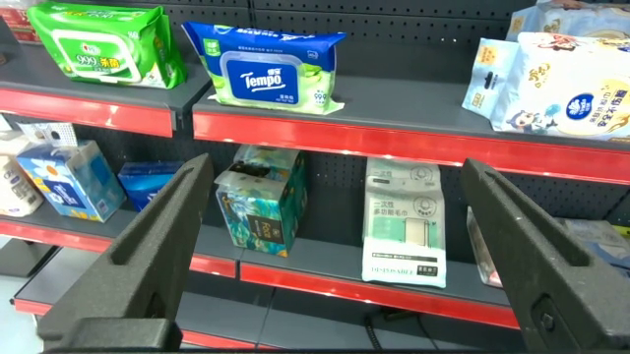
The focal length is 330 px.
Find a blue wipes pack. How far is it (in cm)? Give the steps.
Position in the image: (270, 67)
Opposite edges: (259, 107), (265, 31)
Apparent span = √((265 - 259)² + (107 - 31)²) = 76 px
Physical span ≈ 9.8 cm
Distance from the camera = focal length · physical span / apparent span = 330 · 9.8 / 76 = 42.6 cm
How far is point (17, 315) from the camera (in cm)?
111.9
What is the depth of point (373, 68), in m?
0.56
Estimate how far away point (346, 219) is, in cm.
81.2
